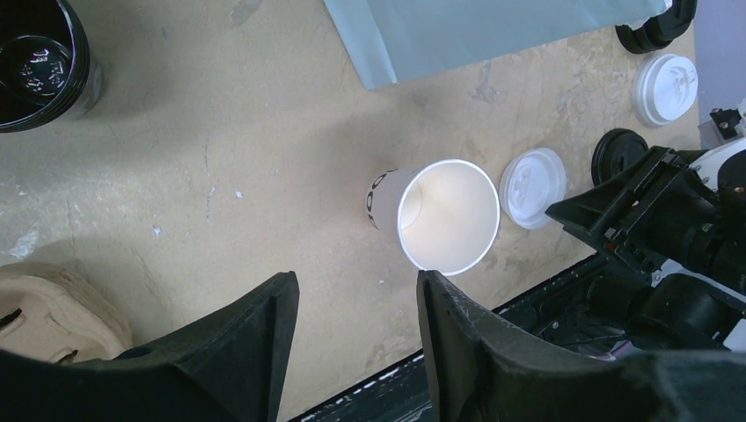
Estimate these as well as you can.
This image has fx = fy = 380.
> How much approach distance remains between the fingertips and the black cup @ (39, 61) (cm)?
16.3 centimetres.
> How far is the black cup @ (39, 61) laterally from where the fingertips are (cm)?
21.9 centimetres left, approximately.
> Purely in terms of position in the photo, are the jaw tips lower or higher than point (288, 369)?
The jaw tips are higher in the photo.
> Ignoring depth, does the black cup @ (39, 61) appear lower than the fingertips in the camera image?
No.
